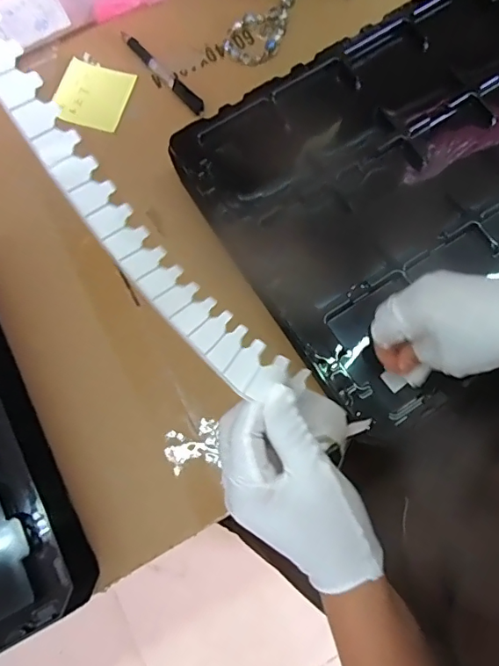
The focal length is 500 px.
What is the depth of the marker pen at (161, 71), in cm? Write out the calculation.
Opposite edges: (122, 33), (203, 112)
Physical size across the view ≈ 12.3 cm
Size in the image = √((203 - 122)² + (112 - 33)²) = 113 px
Depth = focal length · physical size / size in the image = 500 · 12.3 / 113 = 54.4 cm
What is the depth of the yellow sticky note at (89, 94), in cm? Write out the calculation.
Opposite edges: (58, 86), (126, 106)
Physical size across the view ≈ 7.7 cm
Size in the image = √((126 - 58)² + (106 - 86)²) = 71 px
Depth = focal length · physical size / size in the image = 500 · 7.7 / 71 = 54.2 cm
